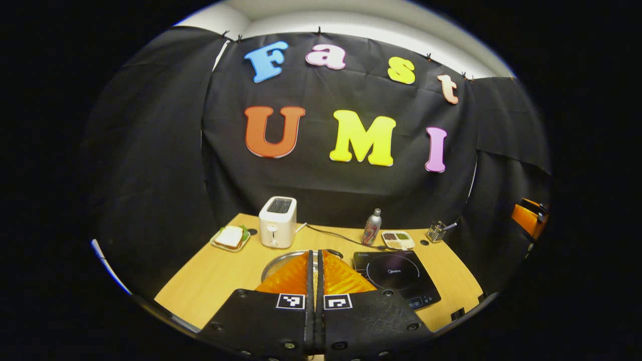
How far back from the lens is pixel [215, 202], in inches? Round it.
Looks like 30 in.
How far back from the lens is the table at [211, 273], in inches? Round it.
Looks like 13 in.
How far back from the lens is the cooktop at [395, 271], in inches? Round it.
Looks like 16 in.
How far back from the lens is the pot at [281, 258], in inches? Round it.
Looks like 17 in.
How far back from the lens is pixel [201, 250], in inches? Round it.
Looks like 17 in.
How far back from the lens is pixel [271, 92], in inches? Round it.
Looks like 25 in.
